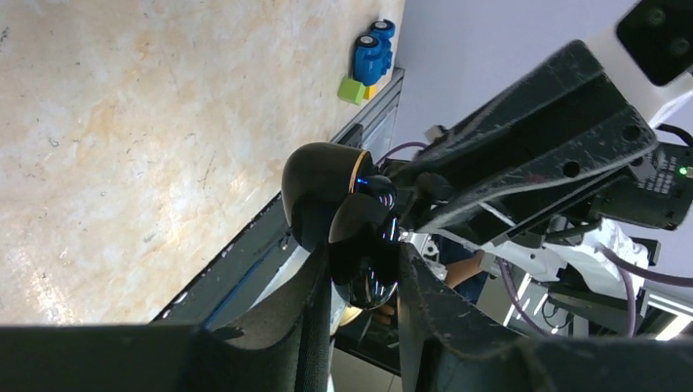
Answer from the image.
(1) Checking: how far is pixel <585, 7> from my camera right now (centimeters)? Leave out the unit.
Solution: 60.8
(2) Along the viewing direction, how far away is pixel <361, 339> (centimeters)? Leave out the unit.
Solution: 432.2
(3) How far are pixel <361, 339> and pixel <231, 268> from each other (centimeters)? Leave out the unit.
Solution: 414.7
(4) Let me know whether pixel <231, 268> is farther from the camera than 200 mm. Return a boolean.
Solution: true
